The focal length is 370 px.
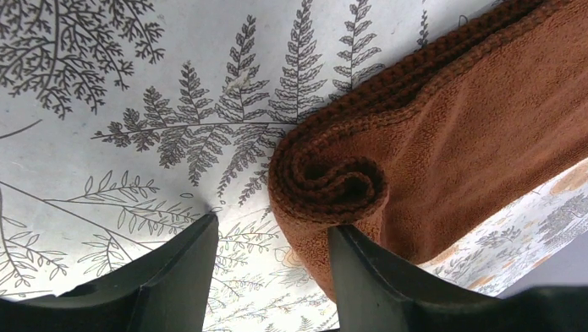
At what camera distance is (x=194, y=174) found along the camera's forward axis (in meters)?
0.126

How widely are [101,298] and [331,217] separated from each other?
88 millimetres

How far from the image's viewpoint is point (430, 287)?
7.6 cm

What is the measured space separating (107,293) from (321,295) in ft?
0.718

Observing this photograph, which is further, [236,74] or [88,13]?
[236,74]

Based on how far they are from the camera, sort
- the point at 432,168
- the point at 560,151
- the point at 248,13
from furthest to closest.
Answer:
1. the point at 560,151
2. the point at 432,168
3. the point at 248,13

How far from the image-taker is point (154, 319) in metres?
0.073

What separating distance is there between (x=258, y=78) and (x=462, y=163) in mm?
125

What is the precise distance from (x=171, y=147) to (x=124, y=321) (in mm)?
64

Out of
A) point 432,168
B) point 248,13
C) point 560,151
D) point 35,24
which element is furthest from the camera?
point 560,151

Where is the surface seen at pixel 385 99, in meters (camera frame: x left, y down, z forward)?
(-0.033, -0.024, 0.134)

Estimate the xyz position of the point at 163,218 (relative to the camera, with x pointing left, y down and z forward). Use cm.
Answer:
(4.9, 2.0, 13.4)

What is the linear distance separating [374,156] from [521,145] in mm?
108

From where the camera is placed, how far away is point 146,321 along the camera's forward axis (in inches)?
2.70

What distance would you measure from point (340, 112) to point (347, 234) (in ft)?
0.144

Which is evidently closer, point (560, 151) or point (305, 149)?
point (305, 149)

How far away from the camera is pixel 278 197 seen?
0.135 meters

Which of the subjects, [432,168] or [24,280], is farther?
[432,168]

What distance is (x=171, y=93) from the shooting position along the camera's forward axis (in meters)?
0.101

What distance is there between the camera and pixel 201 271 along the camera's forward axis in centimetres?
11.7

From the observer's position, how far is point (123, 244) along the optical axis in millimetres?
134

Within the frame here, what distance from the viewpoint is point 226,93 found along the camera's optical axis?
4.31 inches

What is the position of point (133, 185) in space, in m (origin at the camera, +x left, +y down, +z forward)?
(0.053, 0.006, 0.117)
